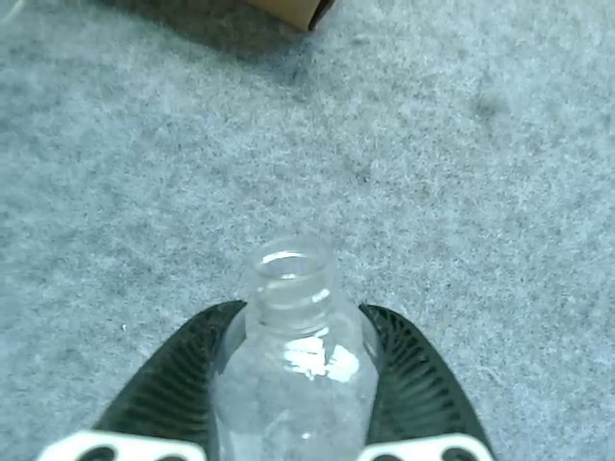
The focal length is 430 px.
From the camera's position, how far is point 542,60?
0.198 metres

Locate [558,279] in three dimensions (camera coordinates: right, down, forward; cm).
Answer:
(11.4, 2.3, 20.6)

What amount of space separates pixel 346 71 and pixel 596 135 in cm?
12.4

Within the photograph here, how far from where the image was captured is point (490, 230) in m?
0.198

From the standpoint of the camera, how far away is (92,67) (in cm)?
16.2

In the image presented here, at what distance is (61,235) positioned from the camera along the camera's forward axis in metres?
0.163

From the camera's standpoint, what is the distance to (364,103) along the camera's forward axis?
18.3cm

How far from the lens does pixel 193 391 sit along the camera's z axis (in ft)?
0.285

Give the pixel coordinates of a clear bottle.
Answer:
(292,383)

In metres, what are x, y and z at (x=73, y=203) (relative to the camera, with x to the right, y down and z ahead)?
(-0.092, -0.011, 0.164)

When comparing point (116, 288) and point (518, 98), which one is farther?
point (518, 98)

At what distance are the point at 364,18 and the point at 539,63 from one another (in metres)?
0.084

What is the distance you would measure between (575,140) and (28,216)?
9.24 inches

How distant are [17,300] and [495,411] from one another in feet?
0.682

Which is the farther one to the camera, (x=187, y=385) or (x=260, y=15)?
(x=260, y=15)

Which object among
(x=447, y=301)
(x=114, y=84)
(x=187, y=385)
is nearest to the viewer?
(x=187, y=385)

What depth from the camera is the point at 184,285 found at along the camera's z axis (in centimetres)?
17.3

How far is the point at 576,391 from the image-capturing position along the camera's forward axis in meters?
0.212
